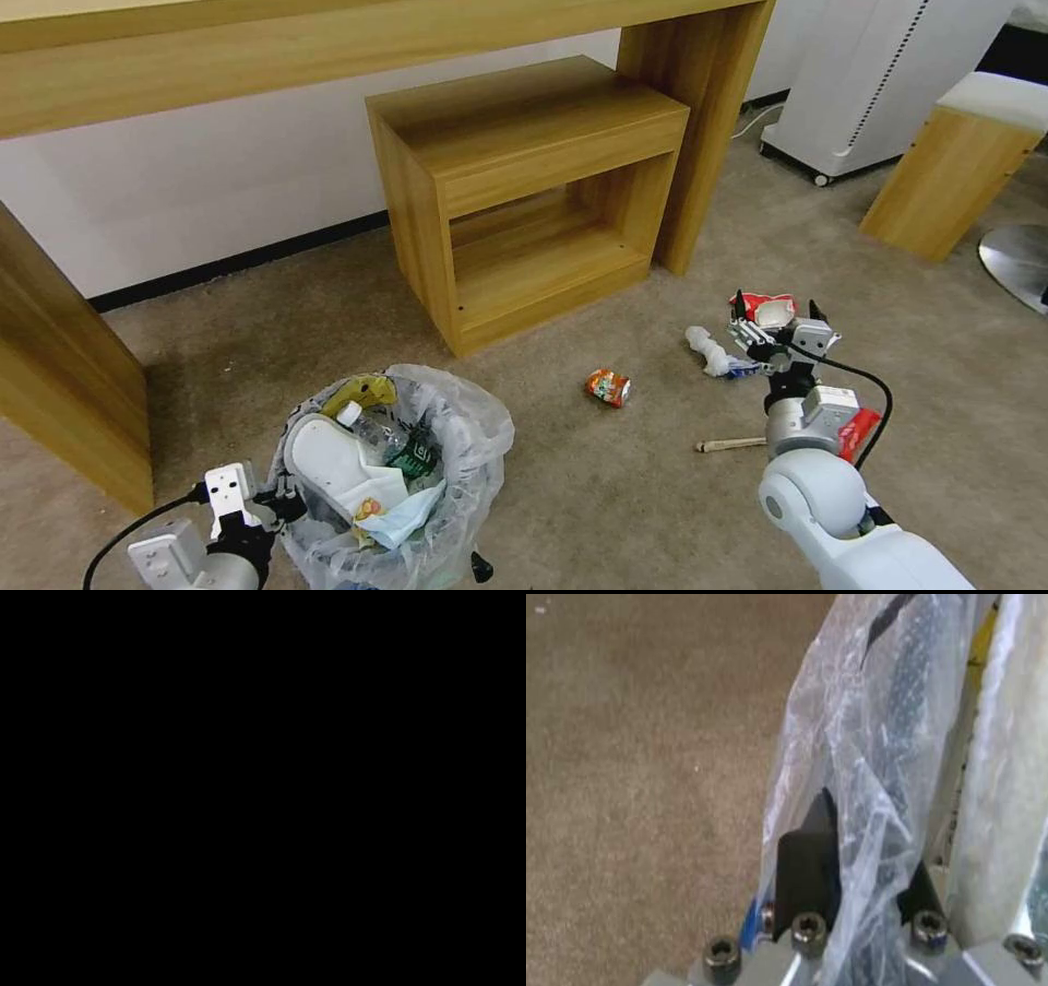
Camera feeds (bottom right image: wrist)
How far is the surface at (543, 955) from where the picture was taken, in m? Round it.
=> 0.39 meters.
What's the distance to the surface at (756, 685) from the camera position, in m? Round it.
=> 0.64 meters.
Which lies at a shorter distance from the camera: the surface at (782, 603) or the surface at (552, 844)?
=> The surface at (552, 844).
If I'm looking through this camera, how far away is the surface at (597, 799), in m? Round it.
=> 0.48 meters.
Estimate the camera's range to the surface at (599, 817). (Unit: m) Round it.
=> 0.47 meters.
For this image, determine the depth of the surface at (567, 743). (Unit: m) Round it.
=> 0.51 meters.
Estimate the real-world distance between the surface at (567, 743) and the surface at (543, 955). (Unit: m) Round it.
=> 0.20 meters.
